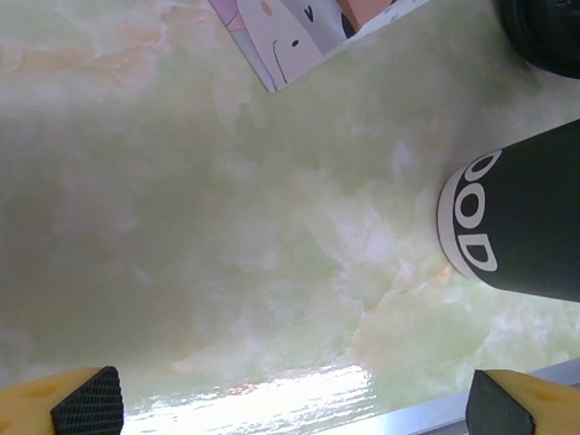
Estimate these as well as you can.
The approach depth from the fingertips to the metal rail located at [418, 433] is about 7.3 centimetres.
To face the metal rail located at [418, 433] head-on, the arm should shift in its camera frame down.
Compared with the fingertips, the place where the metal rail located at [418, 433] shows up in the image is lower.
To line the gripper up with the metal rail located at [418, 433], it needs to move 5.6 centimetres to the right.
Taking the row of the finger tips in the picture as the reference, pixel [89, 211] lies above it.
